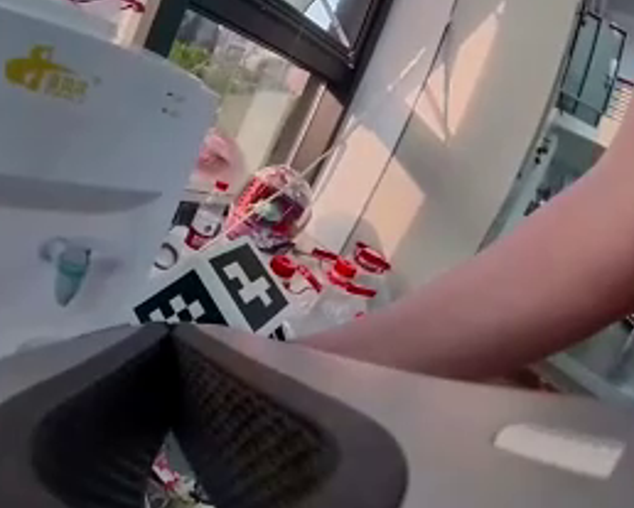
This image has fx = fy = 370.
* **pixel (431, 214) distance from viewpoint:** 1.362 m
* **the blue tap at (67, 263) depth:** 0.241 m
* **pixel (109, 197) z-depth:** 0.250 m
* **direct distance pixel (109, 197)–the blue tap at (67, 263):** 0.062 m
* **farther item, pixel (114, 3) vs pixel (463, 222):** Pixel (463, 222)
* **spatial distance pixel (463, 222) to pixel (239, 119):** 0.878 m
